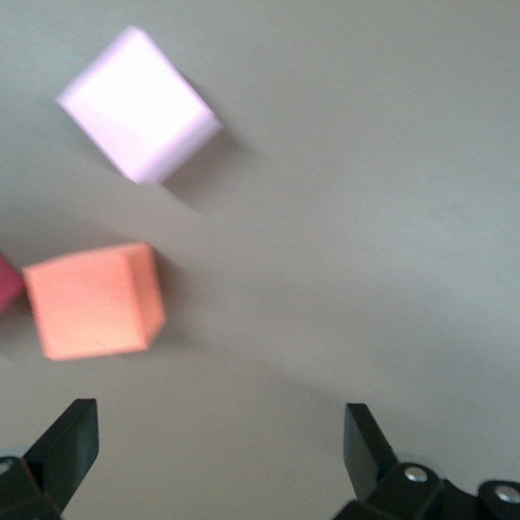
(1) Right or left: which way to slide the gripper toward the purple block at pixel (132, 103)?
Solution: Left.
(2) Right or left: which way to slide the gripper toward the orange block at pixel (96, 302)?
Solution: Left.
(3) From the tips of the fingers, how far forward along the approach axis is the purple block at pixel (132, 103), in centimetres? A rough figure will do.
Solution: Roughly 8 centimetres.
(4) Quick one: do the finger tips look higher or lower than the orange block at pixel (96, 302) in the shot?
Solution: Lower.
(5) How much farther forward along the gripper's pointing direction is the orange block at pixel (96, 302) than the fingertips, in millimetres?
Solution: Roughly 93 millimetres.
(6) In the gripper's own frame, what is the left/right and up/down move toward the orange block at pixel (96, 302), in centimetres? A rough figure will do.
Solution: 8 centimetres left, then 3 centimetres up.
